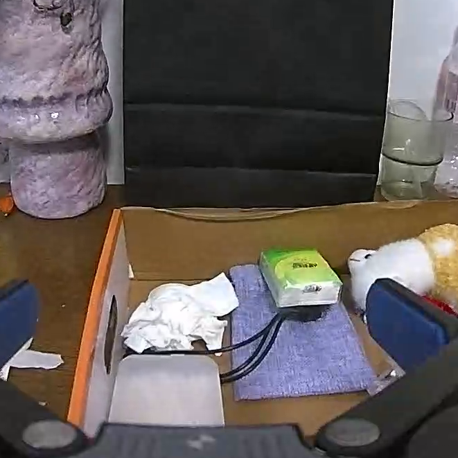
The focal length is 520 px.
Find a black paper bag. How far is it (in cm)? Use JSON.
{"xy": [257, 21], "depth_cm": 45.9}
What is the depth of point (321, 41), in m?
0.458
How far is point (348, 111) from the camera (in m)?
0.476
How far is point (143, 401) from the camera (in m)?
0.275
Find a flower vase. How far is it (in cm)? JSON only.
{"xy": [49, 102], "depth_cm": 47.8}
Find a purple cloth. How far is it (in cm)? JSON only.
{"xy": [314, 358], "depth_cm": 33.8}
